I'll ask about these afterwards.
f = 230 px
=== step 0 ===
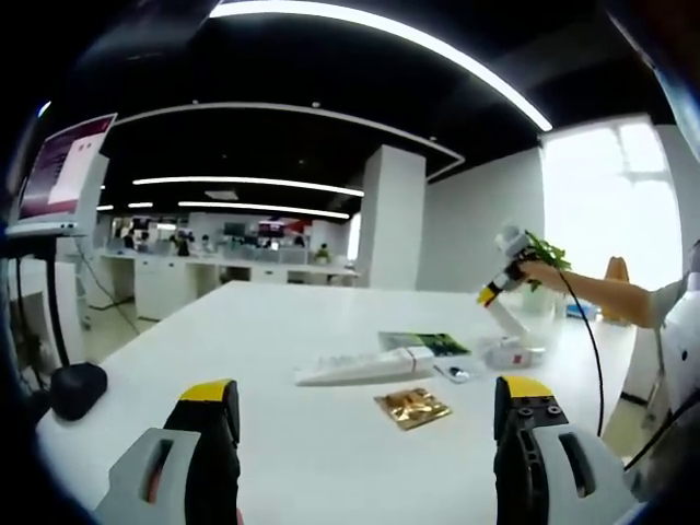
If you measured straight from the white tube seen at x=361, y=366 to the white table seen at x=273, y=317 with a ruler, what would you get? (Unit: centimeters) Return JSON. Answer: {"value_cm": 31.3}
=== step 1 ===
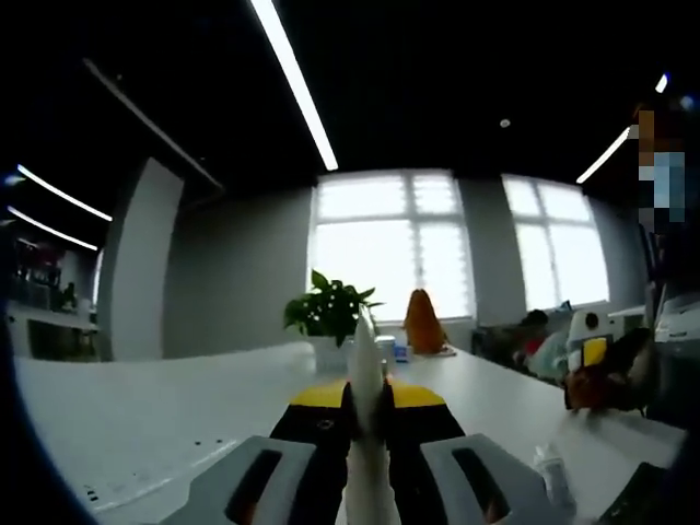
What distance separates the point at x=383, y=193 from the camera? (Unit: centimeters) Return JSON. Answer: {"value_cm": 258.7}
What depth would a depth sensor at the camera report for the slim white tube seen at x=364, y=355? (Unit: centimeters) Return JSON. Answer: {"value_cm": 10.7}
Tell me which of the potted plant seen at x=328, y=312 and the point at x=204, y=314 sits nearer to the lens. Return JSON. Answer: {"value": "potted plant seen at x=328, y=312"}
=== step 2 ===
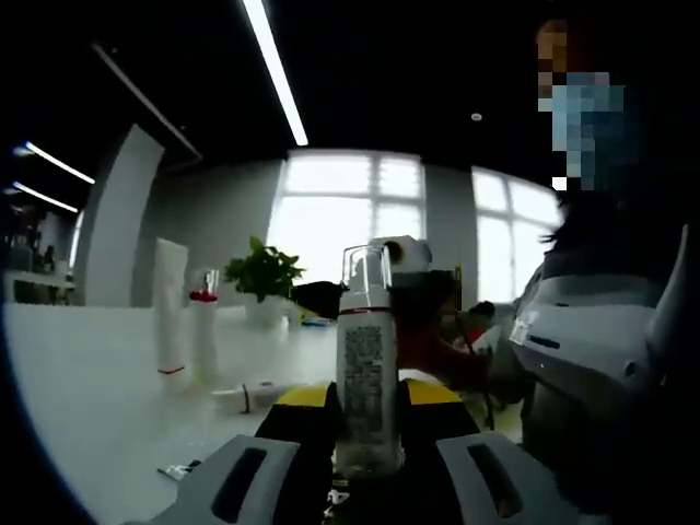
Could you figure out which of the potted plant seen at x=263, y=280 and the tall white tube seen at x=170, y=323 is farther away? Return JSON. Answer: {"value": "potted plant"}
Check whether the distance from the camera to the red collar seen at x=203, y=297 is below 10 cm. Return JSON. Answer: {"value": false}
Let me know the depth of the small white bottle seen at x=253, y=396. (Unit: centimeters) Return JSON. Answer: {"value_cm": 22.2}
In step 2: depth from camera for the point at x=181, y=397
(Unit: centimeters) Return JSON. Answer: {"value_cm": 18.8}
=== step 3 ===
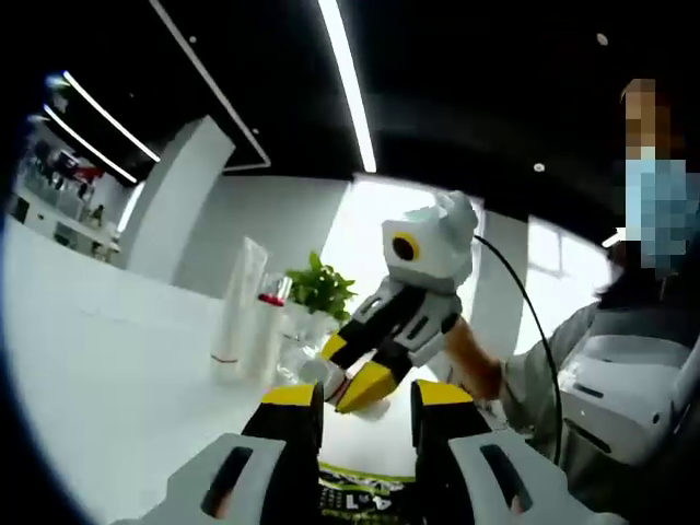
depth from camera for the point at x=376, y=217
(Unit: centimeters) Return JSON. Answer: {"value_cm": 269.4}
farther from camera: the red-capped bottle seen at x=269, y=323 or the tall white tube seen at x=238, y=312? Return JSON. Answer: {"value": "red-capped bottle"}
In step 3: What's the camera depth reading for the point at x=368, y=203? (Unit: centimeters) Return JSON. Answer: {"value_cm": 275.0}
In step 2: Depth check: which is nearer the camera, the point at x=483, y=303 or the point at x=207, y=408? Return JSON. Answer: {"value": "point at x=207, y=408"}
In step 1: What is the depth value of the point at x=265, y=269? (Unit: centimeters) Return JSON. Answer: {"value_cm": 252.0}
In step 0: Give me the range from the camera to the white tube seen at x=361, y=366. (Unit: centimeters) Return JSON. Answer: {"value_cm": 28.2}
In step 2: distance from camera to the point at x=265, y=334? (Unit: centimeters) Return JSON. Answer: {"value_cm": 69.5}
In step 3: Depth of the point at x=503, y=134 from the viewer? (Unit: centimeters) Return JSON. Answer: {"value_cm": 172.3}
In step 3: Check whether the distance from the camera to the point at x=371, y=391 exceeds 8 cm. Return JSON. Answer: {"value": true}
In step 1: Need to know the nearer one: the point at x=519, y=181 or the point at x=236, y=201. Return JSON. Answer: {"value": "point at x=519, y=181"}
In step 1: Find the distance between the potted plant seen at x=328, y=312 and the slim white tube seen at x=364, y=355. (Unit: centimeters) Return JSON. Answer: {"value_cm": 72.3}
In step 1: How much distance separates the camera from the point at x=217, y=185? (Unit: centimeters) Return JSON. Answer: {"value_cm": 247.9}
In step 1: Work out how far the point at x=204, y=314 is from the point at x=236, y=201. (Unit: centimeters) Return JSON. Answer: {"value_cm": 161.2}
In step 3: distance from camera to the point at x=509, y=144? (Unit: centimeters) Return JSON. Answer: {"value_cm": 181.4}
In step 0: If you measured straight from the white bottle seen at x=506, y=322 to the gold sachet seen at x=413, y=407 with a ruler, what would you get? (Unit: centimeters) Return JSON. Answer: {"value_cm": 32.1}
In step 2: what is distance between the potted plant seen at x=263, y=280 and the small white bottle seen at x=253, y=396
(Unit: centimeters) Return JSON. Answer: {"value_cm": 75.3}
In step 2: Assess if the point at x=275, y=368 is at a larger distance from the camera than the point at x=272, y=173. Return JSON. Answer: {"value": false}
